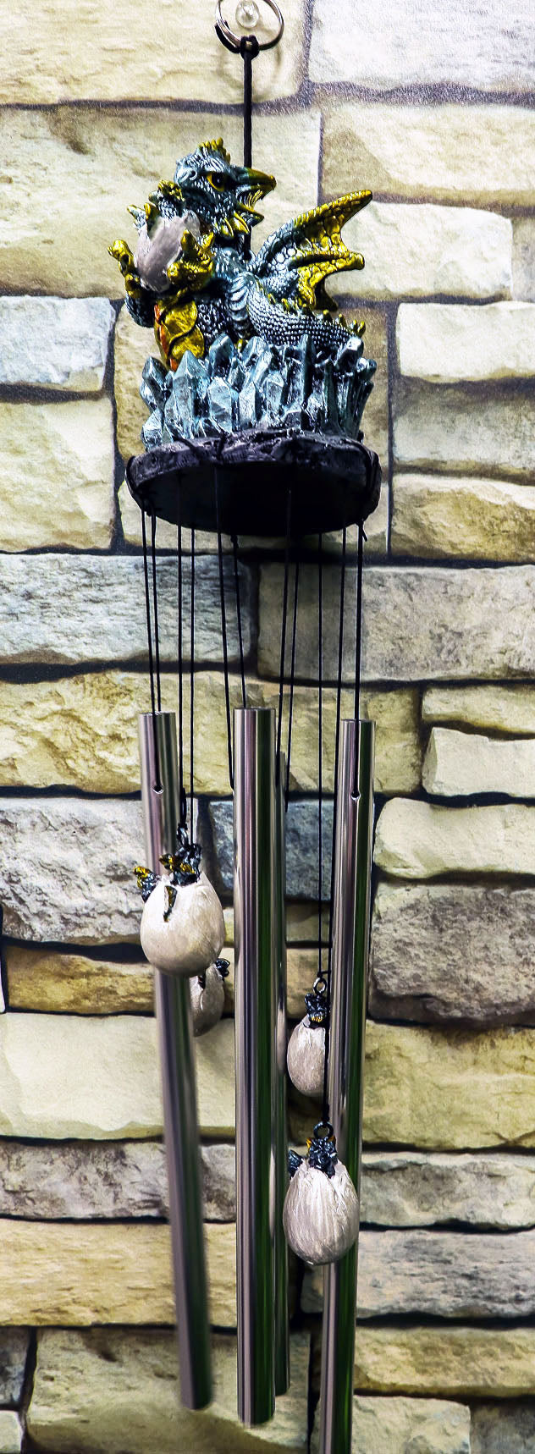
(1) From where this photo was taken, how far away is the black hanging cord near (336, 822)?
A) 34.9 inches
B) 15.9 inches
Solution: B
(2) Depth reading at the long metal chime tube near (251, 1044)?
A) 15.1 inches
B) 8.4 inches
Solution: A
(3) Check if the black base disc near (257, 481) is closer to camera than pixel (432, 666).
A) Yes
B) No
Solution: A
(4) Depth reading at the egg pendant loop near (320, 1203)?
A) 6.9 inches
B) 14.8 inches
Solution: B
